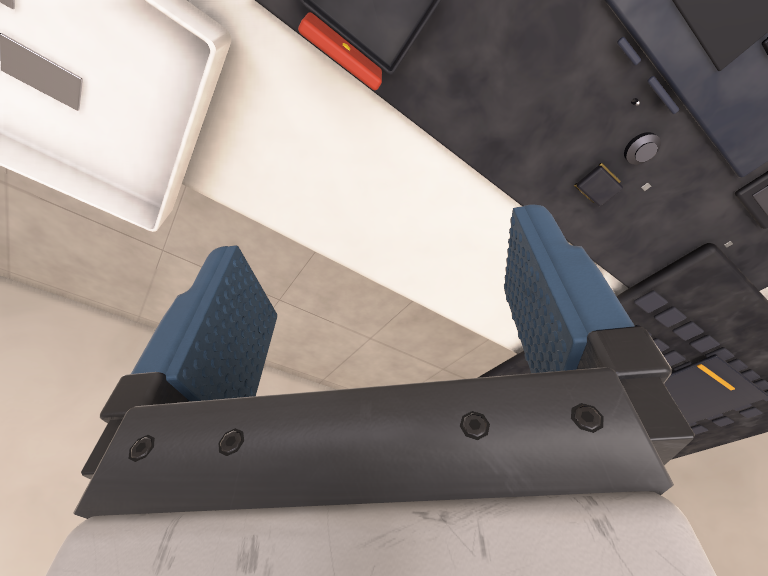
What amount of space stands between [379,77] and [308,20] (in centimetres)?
6.1

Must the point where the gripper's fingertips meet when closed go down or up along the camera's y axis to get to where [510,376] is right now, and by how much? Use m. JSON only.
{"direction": "down", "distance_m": 0.023}

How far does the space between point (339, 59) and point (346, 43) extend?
0.076 ft

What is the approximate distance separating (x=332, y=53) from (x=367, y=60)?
0.112 ft

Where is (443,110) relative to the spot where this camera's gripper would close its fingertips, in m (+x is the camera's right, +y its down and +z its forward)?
(0.060, -0.166, 0.220)

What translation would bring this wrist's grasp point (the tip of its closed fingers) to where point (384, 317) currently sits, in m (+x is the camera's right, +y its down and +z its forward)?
(0.004, 0.149, 1.601)

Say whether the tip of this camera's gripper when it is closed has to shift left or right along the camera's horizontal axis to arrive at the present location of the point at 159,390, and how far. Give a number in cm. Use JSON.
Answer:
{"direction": "left", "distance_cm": 5.1}

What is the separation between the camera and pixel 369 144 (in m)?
0.385

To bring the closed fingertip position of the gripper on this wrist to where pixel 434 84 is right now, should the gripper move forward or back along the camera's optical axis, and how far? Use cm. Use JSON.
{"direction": "forward", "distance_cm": 20.4}

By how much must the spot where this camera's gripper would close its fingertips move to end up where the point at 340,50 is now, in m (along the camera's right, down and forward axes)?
(-0.030, -0.165, 0.129)

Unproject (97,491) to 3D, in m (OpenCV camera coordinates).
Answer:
(-0.050, 0.035, 0.063)

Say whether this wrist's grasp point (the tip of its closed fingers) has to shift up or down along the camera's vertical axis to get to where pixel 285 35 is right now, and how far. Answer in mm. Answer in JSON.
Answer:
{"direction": "up", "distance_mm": 215}

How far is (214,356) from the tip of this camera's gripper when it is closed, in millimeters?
61

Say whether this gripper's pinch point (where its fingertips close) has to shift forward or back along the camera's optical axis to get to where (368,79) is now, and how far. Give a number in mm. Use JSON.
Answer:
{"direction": "forward", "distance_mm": 143}

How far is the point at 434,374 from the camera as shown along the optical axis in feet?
6.879

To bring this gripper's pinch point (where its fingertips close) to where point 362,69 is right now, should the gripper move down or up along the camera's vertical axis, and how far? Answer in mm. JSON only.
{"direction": "up", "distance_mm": 156}

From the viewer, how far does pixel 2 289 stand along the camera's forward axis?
151.0 cm

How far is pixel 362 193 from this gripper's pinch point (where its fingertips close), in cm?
31.5

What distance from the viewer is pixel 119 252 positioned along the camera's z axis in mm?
1444

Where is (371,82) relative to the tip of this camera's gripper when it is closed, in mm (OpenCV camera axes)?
(-8, -150, 144)
